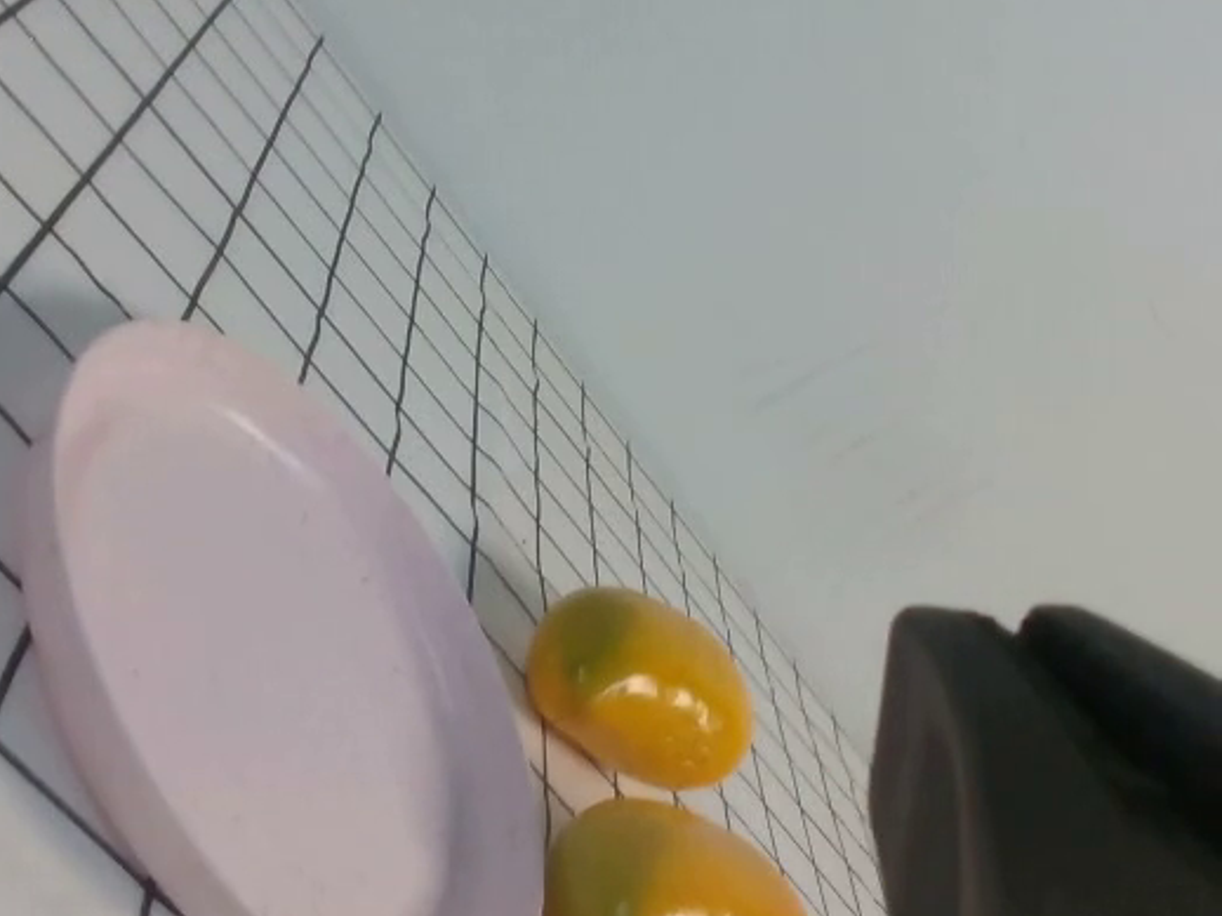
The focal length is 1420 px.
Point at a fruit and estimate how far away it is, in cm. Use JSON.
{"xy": [627, 676], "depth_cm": 46.2}
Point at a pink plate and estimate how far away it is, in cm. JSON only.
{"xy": [271, 676], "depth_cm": 34.8}
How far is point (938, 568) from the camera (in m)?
0.816
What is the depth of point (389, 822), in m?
0.359
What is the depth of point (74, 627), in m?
0.270
